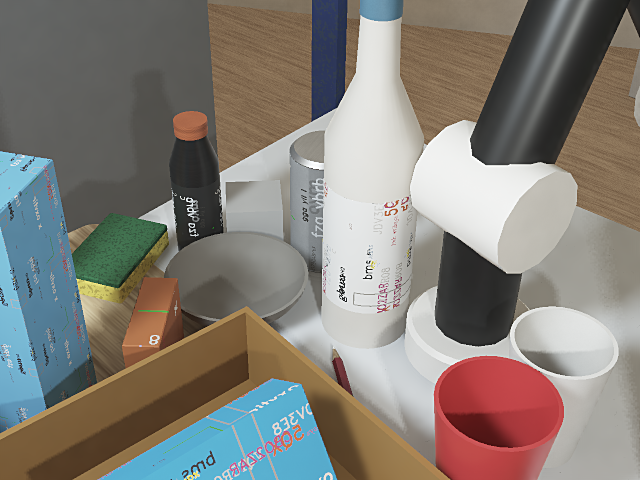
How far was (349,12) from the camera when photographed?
11.364 ft

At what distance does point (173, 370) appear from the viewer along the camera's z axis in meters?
0.643

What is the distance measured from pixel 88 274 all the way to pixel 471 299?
0.342 meters

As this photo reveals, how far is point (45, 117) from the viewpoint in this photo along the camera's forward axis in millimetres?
1053

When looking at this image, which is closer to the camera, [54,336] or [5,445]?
[5,445]

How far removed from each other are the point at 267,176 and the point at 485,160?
38.9 cm

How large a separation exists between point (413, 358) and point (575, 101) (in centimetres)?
24.8

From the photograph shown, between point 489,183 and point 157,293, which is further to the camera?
point 157,293

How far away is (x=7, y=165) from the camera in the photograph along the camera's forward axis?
0.569 metres

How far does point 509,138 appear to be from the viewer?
0.605m

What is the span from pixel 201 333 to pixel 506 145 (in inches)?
10.20

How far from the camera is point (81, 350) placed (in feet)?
2.178

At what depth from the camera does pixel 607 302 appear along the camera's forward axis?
798 millimetres

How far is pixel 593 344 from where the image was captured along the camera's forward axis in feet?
2.056

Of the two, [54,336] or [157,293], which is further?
[157,293]

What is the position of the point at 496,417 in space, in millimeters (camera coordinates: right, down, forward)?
(122, 122, 601)

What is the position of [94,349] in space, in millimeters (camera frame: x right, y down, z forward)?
(-191, 93, 739)
